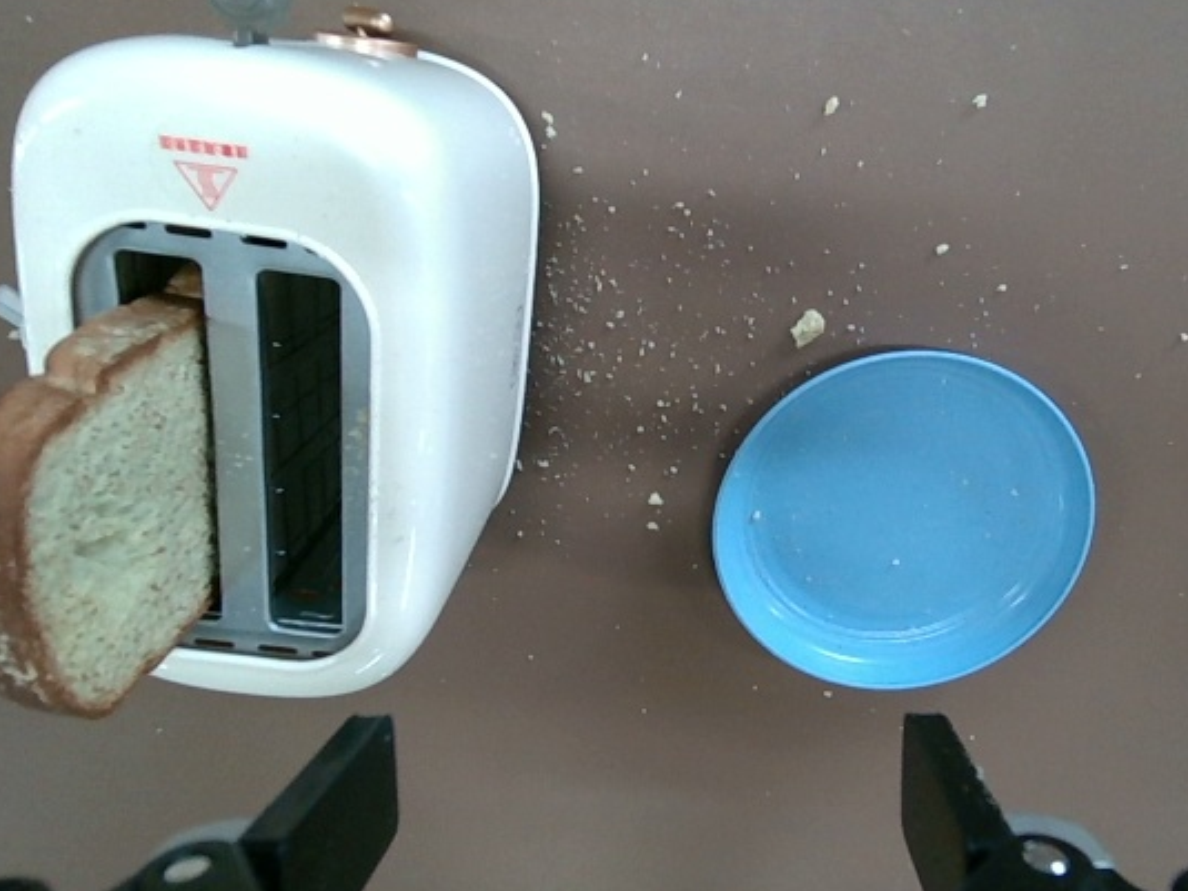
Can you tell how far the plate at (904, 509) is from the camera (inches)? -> approximately 18.1 inches
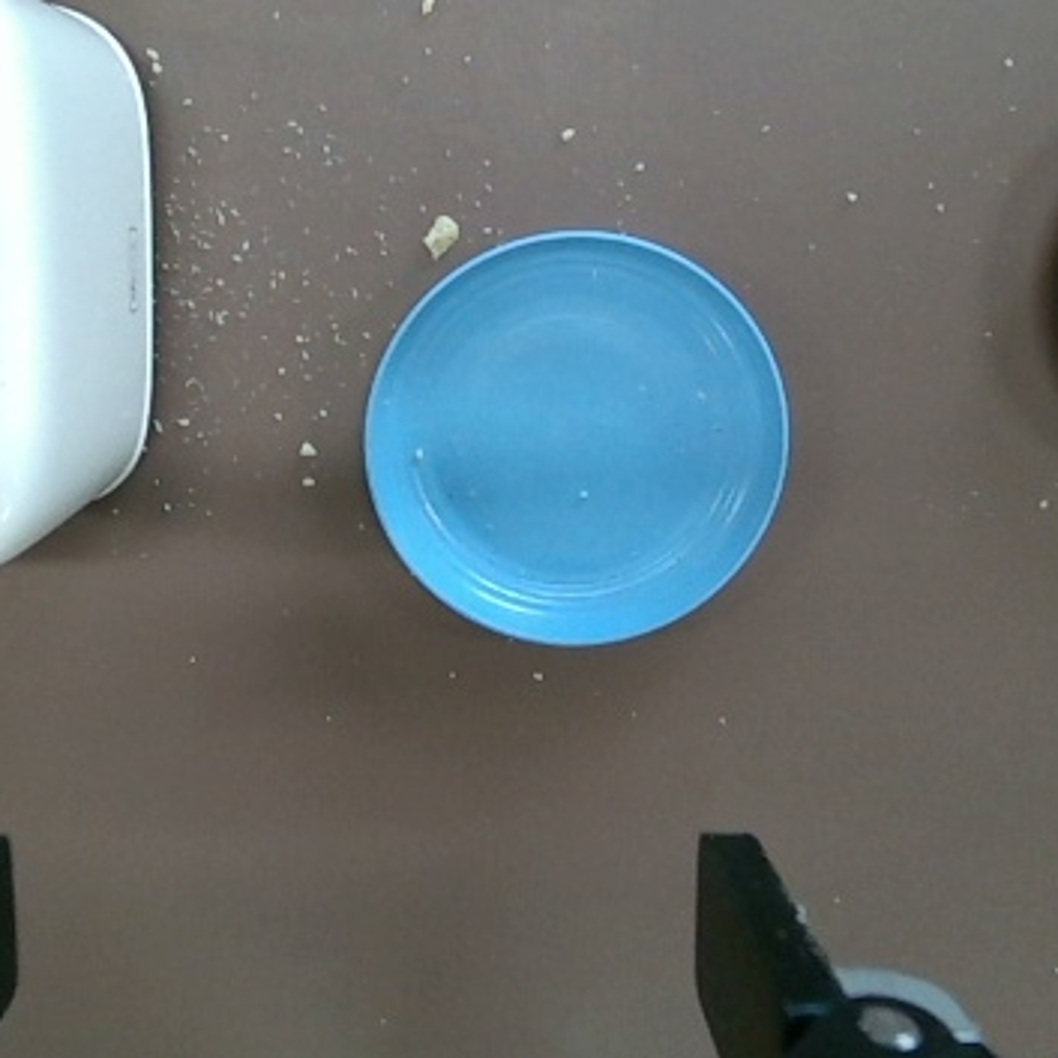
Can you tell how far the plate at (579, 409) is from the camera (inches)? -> approximately 21.9 inches
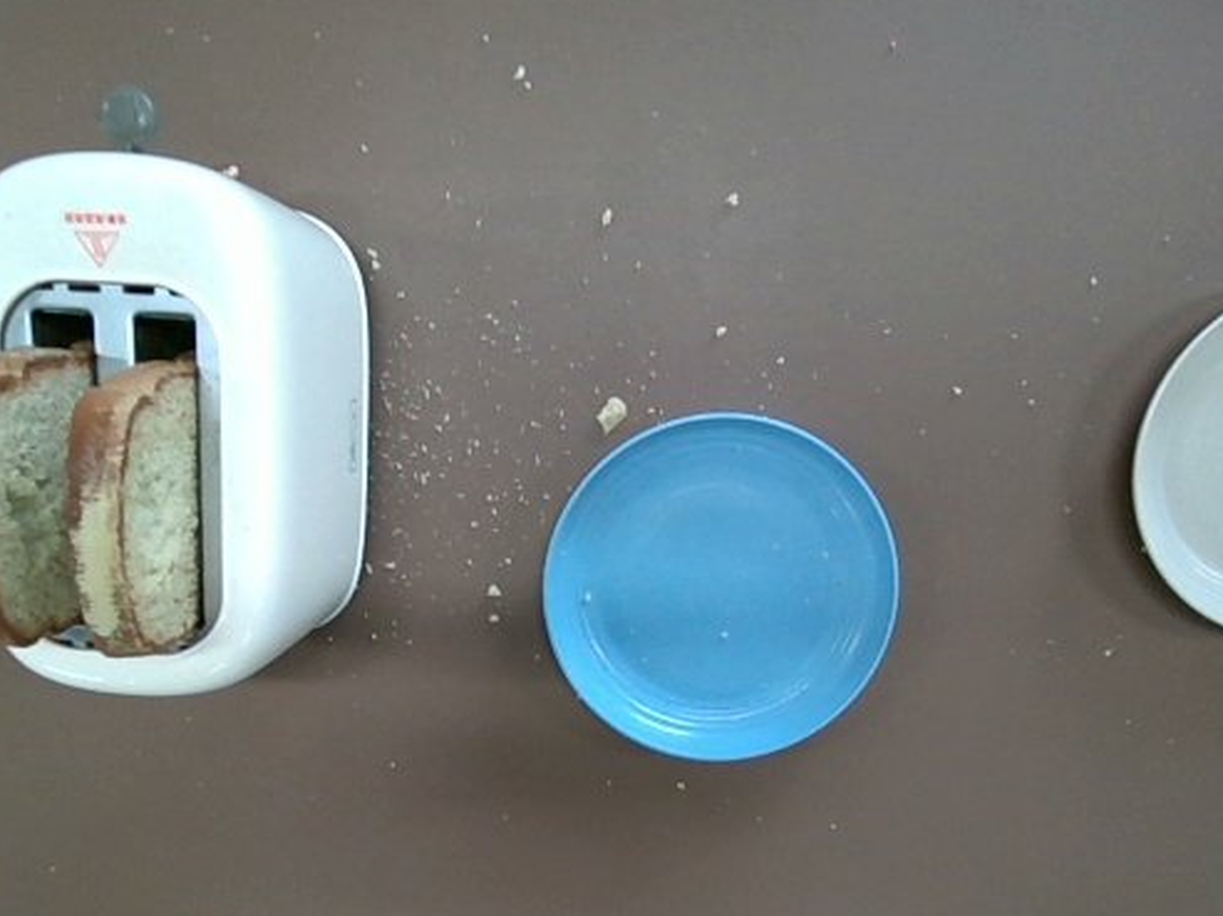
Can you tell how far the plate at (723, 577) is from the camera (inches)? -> approximately 21.7 inches
